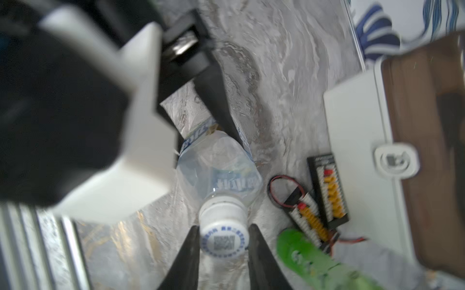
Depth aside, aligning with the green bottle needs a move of six inches to the right and seven inches down.
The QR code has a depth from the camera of three inches.
